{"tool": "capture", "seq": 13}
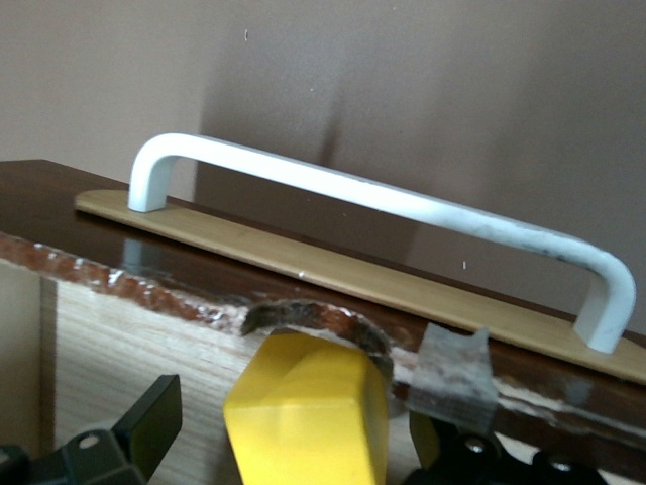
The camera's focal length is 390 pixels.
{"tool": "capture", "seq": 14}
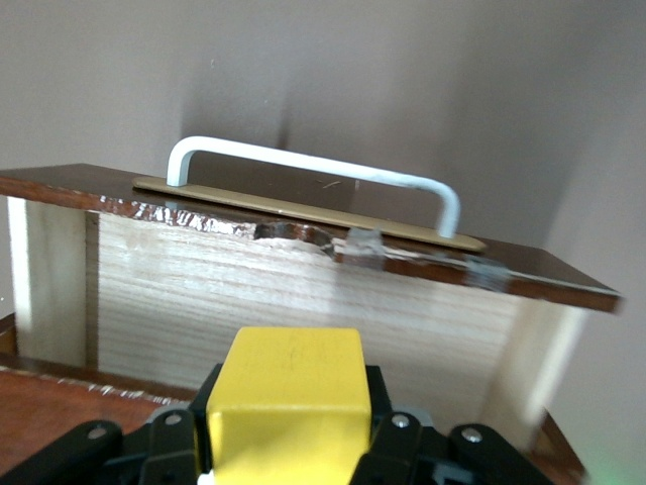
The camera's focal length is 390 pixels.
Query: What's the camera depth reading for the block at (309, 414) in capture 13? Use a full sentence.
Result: The camera sees the block at (309, 414) in capture 13 at a depth of 12.9 cm.
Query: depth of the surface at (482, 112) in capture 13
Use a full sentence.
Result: Relative to the camera, the surface at (482, 112) in capture 13 sits at a depth of 24.8 cm.
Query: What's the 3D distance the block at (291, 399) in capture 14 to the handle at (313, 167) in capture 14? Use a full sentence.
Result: The block at (291, 399) in capture 14 and the handle at (313, 167) in capture 14 sit about 13.6 cm from each other.
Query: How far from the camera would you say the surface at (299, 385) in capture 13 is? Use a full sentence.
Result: The distance from the camera to the surface at (299, 385) in capture 13 is 13.6 cm.
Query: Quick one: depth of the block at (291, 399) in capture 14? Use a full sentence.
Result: Seen from the camera, the block at (291, 399) in capture 14 lies at a depth of 12.1 cm.
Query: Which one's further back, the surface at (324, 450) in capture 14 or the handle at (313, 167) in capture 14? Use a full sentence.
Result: Between the surface at (324, 450) in capture 14 and the handle at (313, 167) in capture 14, the more distant from the lens is the handle at (313, 167) in capture 14.
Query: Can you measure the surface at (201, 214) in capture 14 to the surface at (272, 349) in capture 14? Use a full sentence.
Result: The vector from the surface at (201, 214) in capture 14 to the surface at (272, 349) in capture 14 has a length of 8.6 cm.
